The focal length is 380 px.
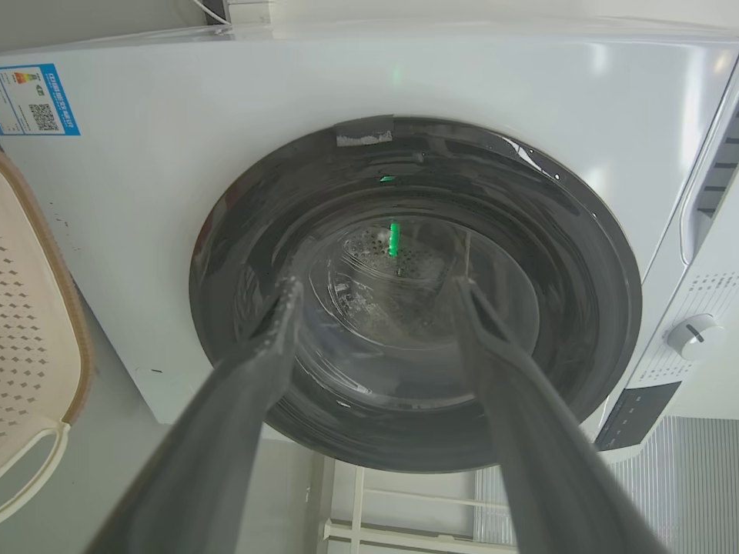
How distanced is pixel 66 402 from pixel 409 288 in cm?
39.8

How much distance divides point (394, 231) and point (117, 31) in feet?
1.929

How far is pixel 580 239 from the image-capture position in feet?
1.105

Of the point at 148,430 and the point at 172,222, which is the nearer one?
the point at 172,222

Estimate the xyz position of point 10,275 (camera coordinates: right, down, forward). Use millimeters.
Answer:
(-361, -2, 377)

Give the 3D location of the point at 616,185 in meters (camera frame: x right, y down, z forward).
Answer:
(0.222, -0.082, 0.327)

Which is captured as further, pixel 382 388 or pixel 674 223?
pixel 382 388

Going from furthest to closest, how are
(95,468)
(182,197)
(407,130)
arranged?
(95,468)
(182,197)
(407,130)

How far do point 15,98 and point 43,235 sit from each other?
0.164m

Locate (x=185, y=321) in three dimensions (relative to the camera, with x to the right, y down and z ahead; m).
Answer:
(-0.257, 0.062, 0.536)

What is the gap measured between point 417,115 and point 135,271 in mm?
412

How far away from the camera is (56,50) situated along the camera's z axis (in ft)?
1.135

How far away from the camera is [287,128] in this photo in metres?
0.343

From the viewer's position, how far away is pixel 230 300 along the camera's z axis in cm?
43.9

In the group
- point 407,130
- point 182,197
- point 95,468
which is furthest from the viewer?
point 95,468

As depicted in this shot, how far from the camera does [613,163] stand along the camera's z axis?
0.315 metres

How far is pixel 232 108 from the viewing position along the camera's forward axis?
34.4cm

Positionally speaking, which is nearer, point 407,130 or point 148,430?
point 407,130

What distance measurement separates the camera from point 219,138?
1.192 feet

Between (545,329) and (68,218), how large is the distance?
587mm

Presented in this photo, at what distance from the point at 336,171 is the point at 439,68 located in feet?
0.392

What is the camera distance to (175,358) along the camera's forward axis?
0.596 metres

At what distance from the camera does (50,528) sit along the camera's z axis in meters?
0.524
